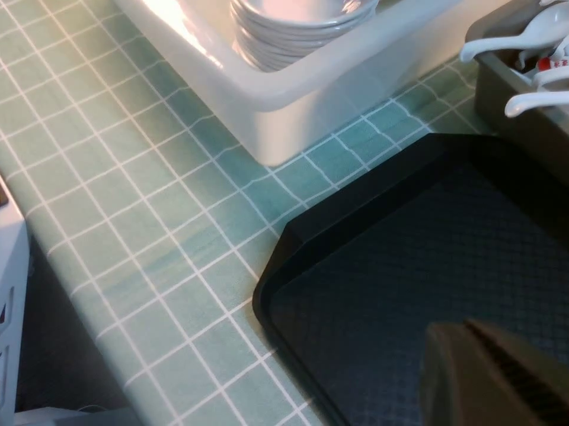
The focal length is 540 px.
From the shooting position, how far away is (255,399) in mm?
419

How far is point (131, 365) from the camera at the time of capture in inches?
16.98

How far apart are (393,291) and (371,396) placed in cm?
9.1

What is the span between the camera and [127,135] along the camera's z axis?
552mm

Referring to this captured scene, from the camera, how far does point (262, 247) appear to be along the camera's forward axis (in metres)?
0.487

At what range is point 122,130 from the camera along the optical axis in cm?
55.5

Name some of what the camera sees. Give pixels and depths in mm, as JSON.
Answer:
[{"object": "spoon bin", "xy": [527, 136], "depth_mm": 501}, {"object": "tray", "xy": [408, 248], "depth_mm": 482}]

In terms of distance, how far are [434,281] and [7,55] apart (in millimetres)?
525

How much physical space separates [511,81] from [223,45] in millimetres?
250

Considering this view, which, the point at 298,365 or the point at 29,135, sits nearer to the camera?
the point at 298,365

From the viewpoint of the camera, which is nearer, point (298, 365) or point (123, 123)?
point (298, 365)

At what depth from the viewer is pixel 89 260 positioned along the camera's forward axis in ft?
1.567

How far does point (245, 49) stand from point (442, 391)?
47.1 centimetres

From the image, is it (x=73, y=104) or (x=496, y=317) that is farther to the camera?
(x=73, y=104)

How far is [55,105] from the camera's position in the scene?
0.572m

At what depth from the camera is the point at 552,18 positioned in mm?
526

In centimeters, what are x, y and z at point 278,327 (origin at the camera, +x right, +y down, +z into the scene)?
(-0.5, 9.5, 44.4)

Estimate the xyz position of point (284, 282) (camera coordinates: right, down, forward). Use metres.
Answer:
(0.000, 0.060, 0.463)
